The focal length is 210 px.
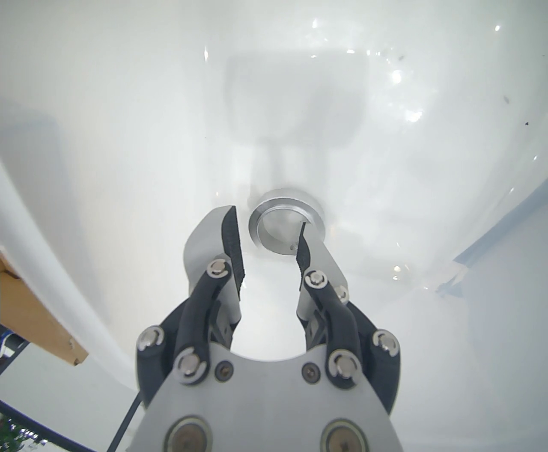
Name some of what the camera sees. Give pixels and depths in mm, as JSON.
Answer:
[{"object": "tray", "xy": [385, 129], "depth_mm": 102}]

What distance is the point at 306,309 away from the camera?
8.7cm

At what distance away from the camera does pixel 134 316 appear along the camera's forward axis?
0.920 ft

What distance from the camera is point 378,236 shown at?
5.32 inches

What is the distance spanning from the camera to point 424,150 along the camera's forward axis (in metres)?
0.10

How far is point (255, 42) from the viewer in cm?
9.3

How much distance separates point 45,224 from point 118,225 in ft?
0.34

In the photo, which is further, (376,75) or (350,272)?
(350,272)

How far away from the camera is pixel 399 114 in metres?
0.10

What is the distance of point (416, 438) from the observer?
1.123ft

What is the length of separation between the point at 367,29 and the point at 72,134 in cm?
19.6

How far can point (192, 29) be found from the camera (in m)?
0.10

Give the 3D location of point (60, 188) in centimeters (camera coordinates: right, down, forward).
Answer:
(-18.5, -3.6, 17.1)

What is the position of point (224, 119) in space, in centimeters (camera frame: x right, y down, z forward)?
(-2.4, -6.2, 11.5)

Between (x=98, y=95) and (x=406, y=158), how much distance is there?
0.19 metres

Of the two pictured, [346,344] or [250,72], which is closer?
[346,344]

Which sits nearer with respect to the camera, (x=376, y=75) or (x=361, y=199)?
(x=376, y=75)

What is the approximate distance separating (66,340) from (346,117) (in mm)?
433
